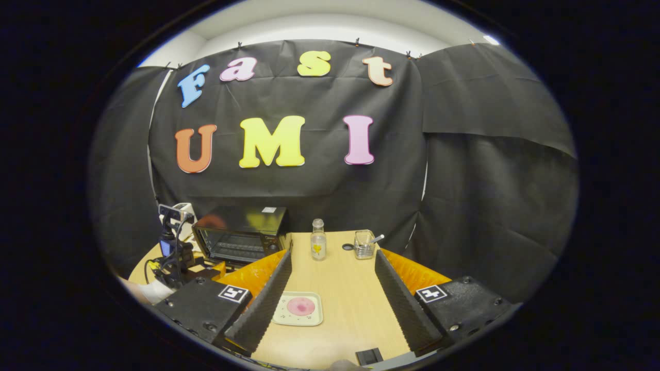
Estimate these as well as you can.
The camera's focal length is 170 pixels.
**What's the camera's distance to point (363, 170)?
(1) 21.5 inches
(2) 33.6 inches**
2

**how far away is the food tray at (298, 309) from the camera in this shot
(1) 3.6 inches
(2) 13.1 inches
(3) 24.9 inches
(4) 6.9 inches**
2

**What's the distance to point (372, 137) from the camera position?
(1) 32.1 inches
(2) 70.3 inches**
1

